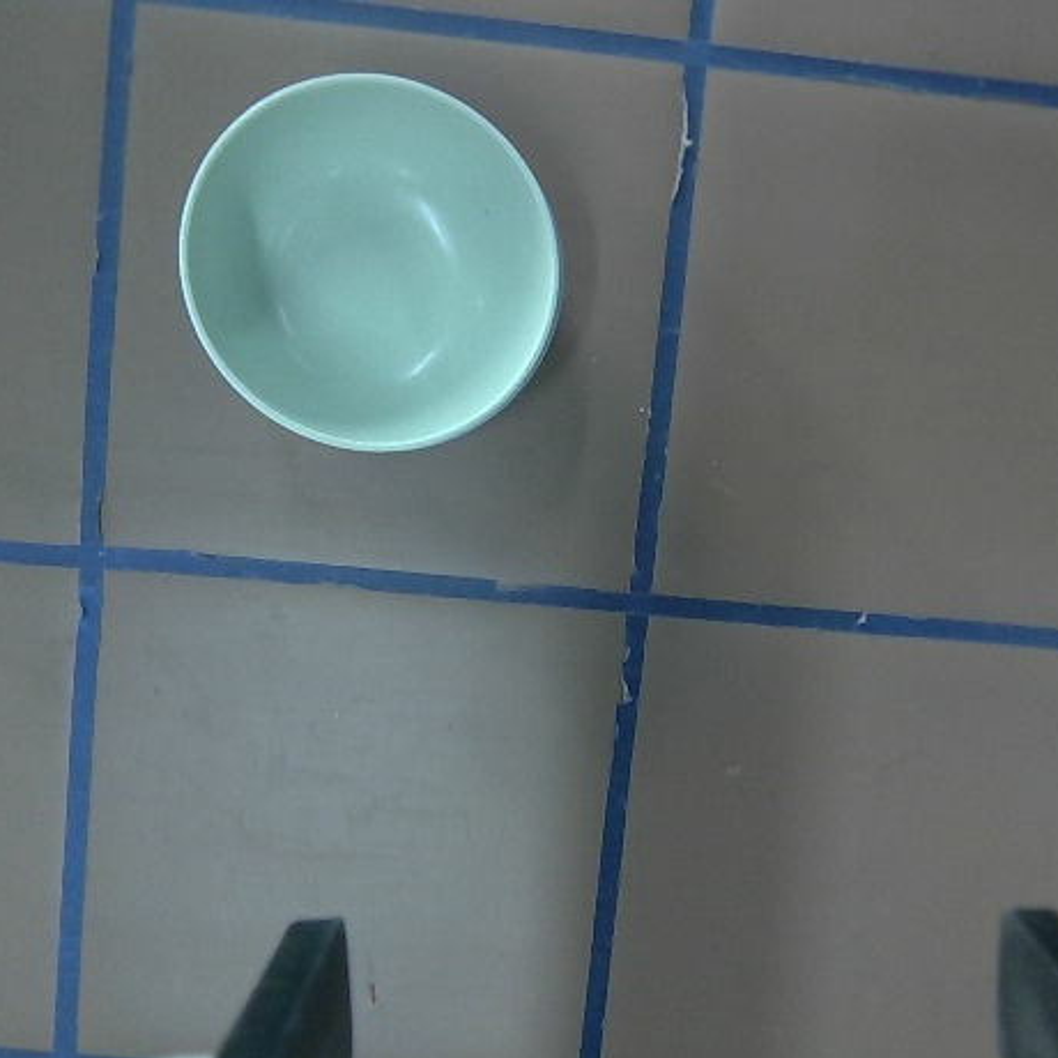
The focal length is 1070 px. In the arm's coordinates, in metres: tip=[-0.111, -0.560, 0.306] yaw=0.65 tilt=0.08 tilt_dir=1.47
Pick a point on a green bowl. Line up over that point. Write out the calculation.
Green bowl: pixel (371, 258)
Going straight down, the gripper lands at: (581, 643)
Offset right in the picture ≈ -0.084 m
Offset up in the picture ≈ 0.167 m
Picture right, in the arm's axes = (cos(yaw), sin(yaw)) = (cos(0.65), sin(0.65)) = (0.796, 0.605)
Picture up, in the arm's axes = (-sin(yaw), cos(yaw)) = (-0.605, 0.796)
Move = offset right × picture right + offset up × picture up = -0.084 × (0.796, 0.605) + 0.167 × (-0.605, 0.796) = (-0.168, 0.082) m
Goal = tip + move = (-0.111, -0.560) + (-0.168, 0.082) = (-0.279, -0.478) m
Length of the move = √((-0.168)² + 0.082²) = 0.187 m
Lined up to begin with (within 0.02 m)? 0.187 ≥ 0.02, so no
